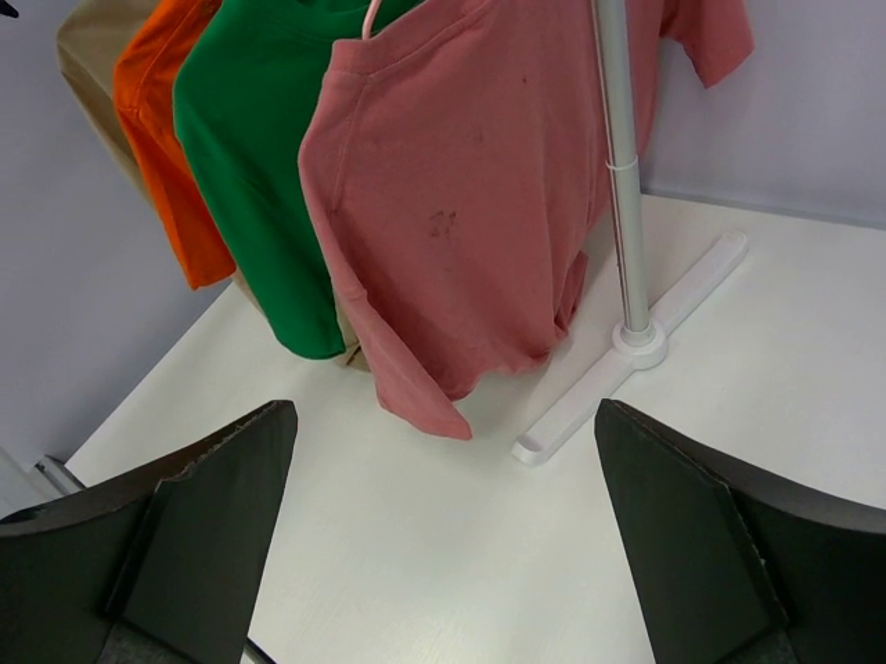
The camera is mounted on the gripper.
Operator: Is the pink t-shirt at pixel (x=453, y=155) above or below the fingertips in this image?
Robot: above
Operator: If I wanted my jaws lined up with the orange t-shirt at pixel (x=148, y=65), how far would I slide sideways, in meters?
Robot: left by 0.231
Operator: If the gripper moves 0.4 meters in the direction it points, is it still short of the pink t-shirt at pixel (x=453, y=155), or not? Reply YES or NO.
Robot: NO
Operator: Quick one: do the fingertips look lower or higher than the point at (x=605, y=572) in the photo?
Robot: higher
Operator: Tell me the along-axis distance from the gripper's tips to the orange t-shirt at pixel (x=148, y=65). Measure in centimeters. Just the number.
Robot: 35.3
